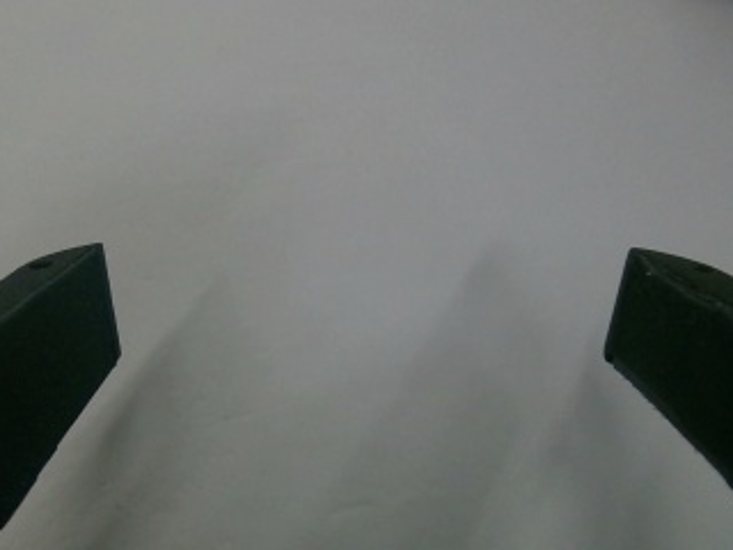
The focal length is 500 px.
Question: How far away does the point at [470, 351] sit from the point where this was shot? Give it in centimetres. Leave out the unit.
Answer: 12.0

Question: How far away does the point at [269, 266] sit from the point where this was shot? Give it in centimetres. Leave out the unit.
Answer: 12.4

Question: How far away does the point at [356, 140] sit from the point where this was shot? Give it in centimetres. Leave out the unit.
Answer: 14.7

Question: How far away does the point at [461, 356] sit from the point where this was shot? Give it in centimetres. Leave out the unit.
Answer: 11.9

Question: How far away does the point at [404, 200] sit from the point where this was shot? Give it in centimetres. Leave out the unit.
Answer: 13.9

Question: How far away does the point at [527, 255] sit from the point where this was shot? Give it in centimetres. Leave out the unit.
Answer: 13.5

